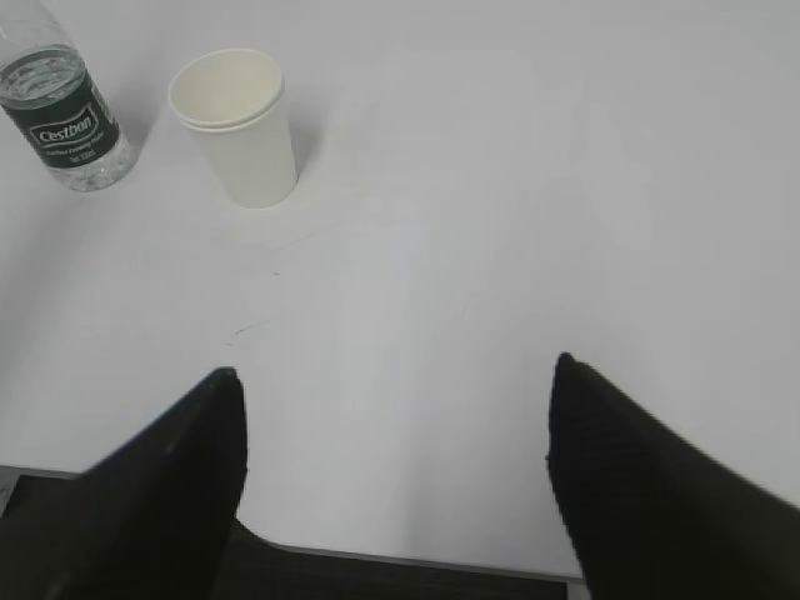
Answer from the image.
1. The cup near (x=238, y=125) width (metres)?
Approximately 0.059 m.
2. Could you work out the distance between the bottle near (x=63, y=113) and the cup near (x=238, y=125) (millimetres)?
My estimate is 132 mm.
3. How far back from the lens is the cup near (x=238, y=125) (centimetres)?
36.5 cm from the camera.
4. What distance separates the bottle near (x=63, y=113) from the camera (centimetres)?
The camera is 40.5 cm from the bottle near (x=63, y=113).
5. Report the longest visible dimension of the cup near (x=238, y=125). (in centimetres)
About 10.5 cm.
